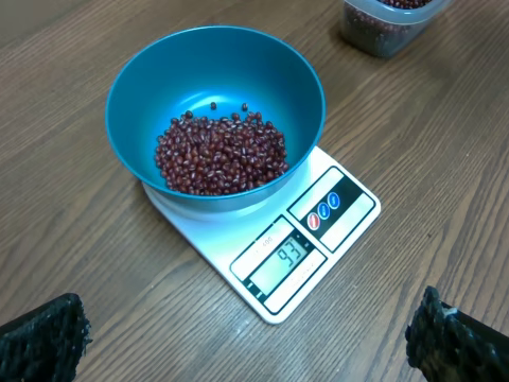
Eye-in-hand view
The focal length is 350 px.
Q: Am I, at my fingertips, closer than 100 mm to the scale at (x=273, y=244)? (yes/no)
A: no
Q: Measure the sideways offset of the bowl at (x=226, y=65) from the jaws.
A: About 2.7 cm left.
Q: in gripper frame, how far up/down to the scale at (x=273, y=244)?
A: It's 9.9 cm down.
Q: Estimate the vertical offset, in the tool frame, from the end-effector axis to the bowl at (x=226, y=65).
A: Go 3.6 cm up.
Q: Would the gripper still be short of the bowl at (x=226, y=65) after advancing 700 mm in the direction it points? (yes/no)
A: no
